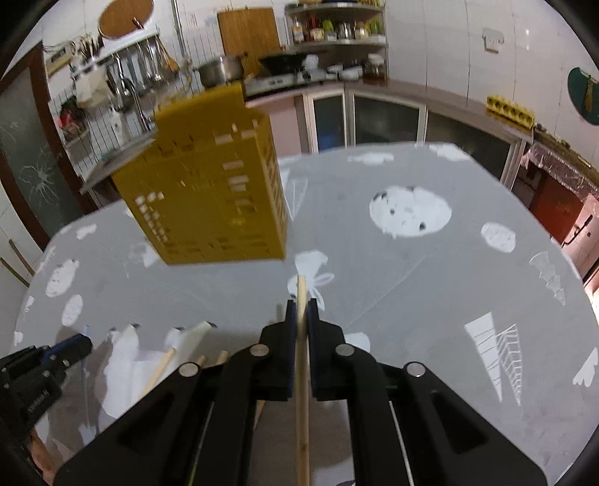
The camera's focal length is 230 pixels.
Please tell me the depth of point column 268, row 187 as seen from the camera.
About 18.1 cm.
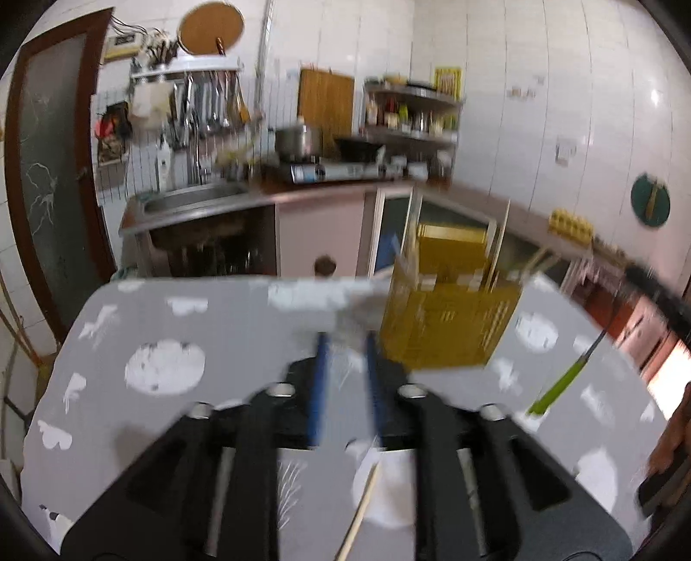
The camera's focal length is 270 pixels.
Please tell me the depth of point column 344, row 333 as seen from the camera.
About 36.9 cm.
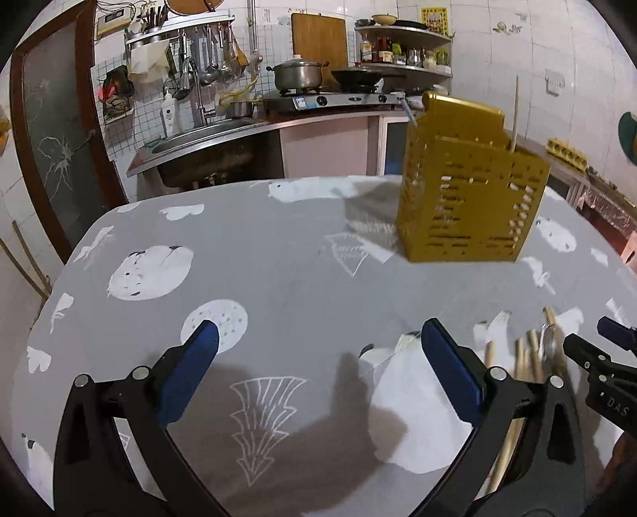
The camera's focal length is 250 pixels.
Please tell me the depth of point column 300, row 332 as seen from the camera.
About 18.3 cm.
